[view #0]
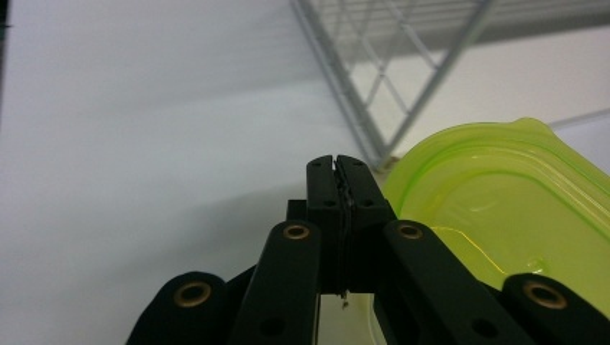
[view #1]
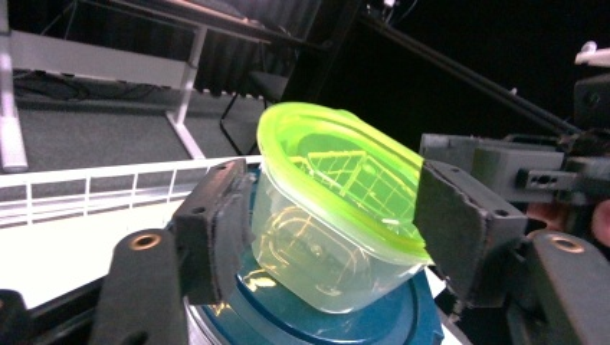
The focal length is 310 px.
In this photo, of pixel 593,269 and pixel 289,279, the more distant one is pixel 289,279.
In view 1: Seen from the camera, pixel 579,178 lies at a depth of 14 cm.
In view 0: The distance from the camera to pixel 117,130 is 17 cm.
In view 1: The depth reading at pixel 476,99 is 110 cm.
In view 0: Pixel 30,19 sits 20 cm from the camera.
